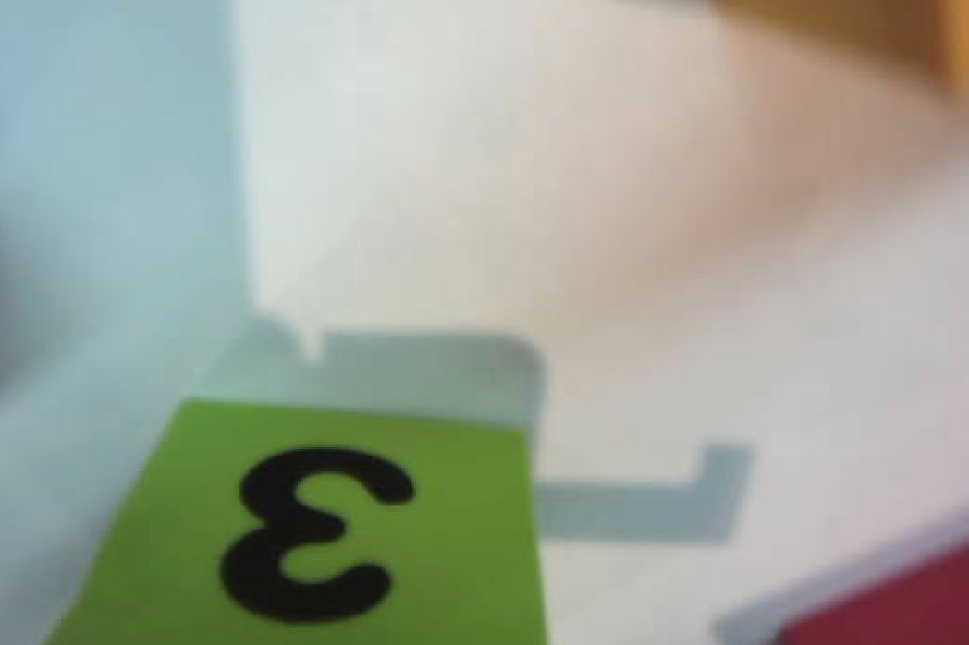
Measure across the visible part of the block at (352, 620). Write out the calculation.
True size ~ 4.5 cm
Opposite edges: (61, 620), (542, 620)
Size in pixels = 542 - 61 = 481 px
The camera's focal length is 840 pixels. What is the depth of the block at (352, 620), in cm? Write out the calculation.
Depth = focal length * true size / size in pixels = 840 * 4.5 / 481 = 7.9 cm
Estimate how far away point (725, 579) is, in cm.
13.6
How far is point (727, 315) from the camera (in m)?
0.11
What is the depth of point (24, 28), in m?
0.10
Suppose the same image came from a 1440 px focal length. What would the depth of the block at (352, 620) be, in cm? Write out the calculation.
Depth = focal length * true size / size in pixels = 1440 * 4.5 / 481 = 13.5 cm
